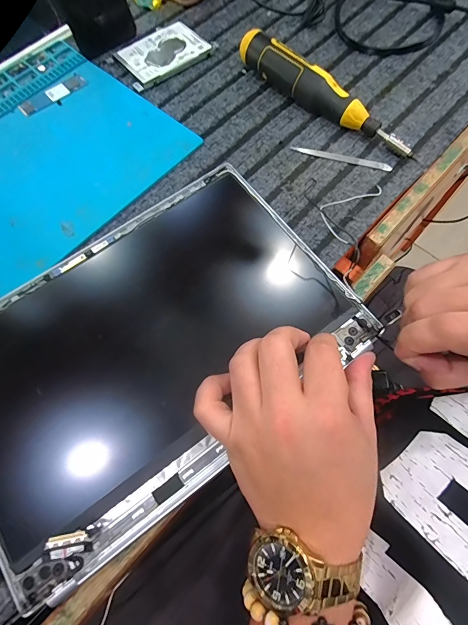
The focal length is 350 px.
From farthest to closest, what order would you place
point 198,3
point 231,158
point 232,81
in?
point 198,3 → point 232,81 → point 231,158

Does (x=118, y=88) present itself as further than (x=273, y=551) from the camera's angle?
Yes

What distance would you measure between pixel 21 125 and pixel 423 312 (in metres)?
0.43

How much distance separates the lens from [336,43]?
1.364ft

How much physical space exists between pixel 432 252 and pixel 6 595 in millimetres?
1320

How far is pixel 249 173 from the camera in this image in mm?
356

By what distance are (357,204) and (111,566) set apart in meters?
0.36

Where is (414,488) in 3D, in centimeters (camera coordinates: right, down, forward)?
(14.2, 13.8, 27.5)

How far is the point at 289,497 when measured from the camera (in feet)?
0.68

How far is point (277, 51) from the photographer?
0.36 metres

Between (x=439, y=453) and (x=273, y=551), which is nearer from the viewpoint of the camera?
(x=273, y=551)

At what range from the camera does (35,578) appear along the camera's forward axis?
0.771 ft

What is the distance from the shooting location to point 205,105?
1.276ft

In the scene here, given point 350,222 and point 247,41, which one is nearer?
point 350,222

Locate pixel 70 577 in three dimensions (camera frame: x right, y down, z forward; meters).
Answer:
(-0.106, 0.172, 0.228)

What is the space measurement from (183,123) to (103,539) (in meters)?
0.39

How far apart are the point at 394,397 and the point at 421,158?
9.86 inches

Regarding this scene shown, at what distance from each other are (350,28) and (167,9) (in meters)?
0.23

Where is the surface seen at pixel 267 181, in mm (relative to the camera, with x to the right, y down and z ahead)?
(34, -132, 351)

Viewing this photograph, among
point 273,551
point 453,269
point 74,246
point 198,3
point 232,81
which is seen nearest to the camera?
point 273,551

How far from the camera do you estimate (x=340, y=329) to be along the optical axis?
0.29 meters

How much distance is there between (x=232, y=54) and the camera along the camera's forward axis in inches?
16.42

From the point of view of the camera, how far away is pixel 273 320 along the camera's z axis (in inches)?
30.92
